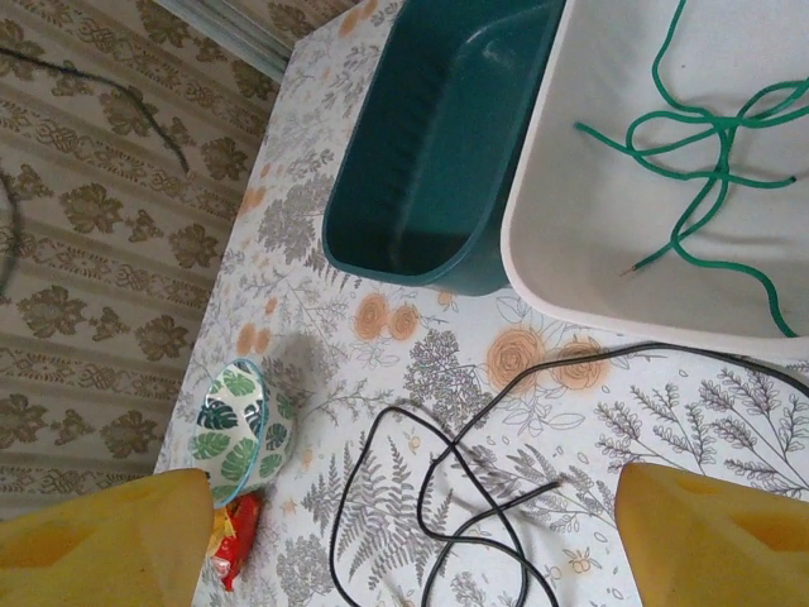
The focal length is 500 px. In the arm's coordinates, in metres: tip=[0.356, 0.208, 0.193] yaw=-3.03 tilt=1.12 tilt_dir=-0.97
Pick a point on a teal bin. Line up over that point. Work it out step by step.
Teal bin: pixel (417, 205)
Going straight down, the gripper lands at: (706, 521)
Error right in the picture ~ -0.145 m
Error up in the picture ~ 0.243 m
Picture right, in the arm's axes = (cos(yaw), sin(yaw)) = (cos(-3.03), sin(-3.03)) = (-0.994, -0.111)
Picture up, in the arm's axes = (-sin(yaw), cos(yaw)) = (0.111, -0.994)
Move = error right * picture right + error up * picture up = -0.145 * (-0.994, -0.111) + 0.243 * (0.111, -0.994) = (0.171, -0.225) m
New position = tip + move = (0.356, 0.208) + (0.171, -0.225) = (0.527, -0.017) m
Distance to move = sqrt(0.171**2 + (-0.225)**2) = 0.283 m
Lined up to begin with (within 0.02 m)? 0.283 >= 0.02, so no
